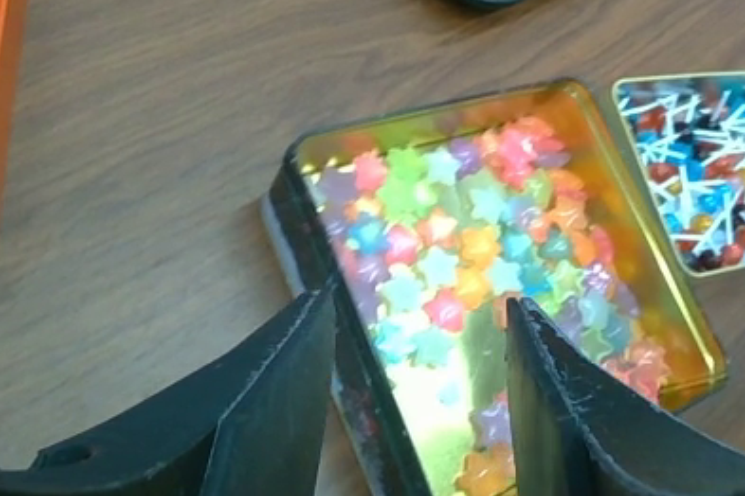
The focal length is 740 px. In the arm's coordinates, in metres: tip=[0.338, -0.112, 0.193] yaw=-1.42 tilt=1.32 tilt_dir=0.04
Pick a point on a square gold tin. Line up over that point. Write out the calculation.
Square gold tin: pixel (416, 483)
Spot straight below the gripper: (256, 432)
Offset right in the picture ≈ 0.050 m
Offset up in the picture ≈ -0.022 m
Picture right, in the arm's axes = (cos(yaw), sin(yaw)) = (cos(-1.42), sin(-1.42)) = (0.150, -0.989)
Picture up, in the arm's axes = (-sin(yaw), cos(yaw)) = (0.989, 0.150)
Move = offset right · picture right + offset up · picture up = 0.050 · (0.150, -0.989) + (-0.022) · (0.989, 0.150) = (-0.014, -0.053) m
Goal = tip + move = (0.338, -0.112) + (-0.014, -0.053) = (0.324, -0.165) m
Distance to move = √((-0.014)² + (-0.053)²) = 0.055 m
Already lined up (within 0.02 m)? 0.055 ≥ 0.02, so no
